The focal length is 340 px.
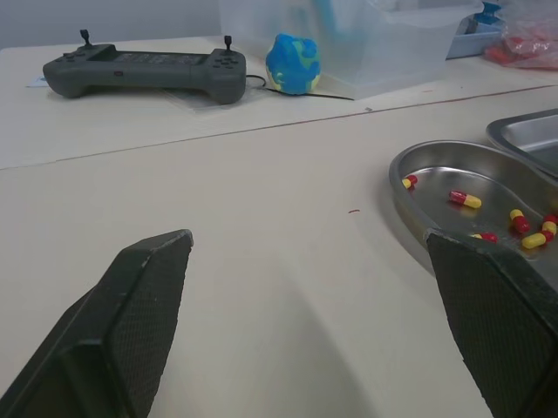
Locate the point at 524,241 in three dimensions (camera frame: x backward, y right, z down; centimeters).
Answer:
(-20.5, 14.8, 1.9)

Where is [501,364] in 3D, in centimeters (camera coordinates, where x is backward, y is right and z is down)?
(-6.8, 4.4, 3.1)

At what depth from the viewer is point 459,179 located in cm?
25.9

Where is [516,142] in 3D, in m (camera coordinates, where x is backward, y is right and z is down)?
(-0.295, 0.206, -0.059)

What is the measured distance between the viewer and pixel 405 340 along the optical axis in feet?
0.49

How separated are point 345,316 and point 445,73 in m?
0.45

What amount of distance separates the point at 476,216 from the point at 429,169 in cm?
5.3

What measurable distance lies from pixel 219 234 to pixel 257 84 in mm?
274

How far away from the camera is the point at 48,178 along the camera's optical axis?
246mm

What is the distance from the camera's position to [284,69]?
36.5 cm

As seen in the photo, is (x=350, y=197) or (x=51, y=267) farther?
(x=350, y=197)

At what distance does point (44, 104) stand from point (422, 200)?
38.5 cm

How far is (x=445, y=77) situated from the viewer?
0.47 m

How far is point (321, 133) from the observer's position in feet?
1.03

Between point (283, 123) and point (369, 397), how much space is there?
0.26 m

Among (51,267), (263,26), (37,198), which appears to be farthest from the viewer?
(263,26)

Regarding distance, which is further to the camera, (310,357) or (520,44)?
(520,44)

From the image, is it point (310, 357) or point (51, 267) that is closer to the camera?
point (310, 357)

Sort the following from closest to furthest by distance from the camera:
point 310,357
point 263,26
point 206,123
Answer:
point 310,357
point 206,123
point 263,26

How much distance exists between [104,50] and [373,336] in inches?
16.53

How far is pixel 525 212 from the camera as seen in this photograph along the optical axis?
0.761 ft

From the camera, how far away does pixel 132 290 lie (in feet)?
0.21

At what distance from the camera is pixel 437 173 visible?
10.31 inches
